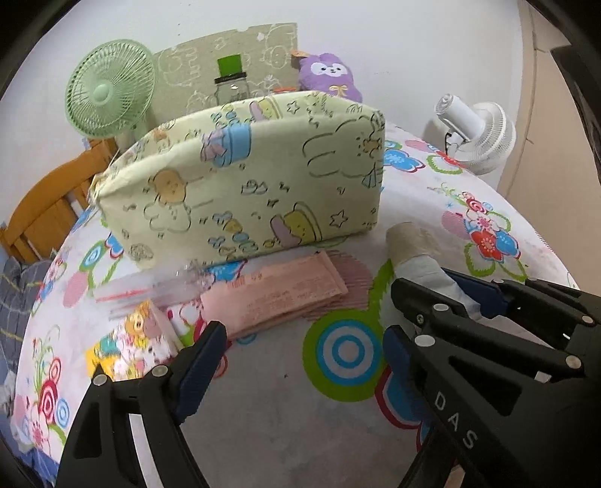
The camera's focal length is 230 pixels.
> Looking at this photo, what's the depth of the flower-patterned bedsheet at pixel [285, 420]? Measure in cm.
Roughly 9.9 centimeters.
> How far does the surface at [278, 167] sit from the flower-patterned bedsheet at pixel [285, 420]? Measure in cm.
~13.7 centimeters
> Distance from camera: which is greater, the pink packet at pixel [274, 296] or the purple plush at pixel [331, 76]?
The purple plush, by depth.
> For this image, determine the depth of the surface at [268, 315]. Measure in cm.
13.3 centimeters.
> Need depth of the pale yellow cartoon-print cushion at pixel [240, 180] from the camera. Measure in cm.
Maybe 12.3 centimeters.
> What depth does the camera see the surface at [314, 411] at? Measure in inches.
Its depth is about 4.0 inches.
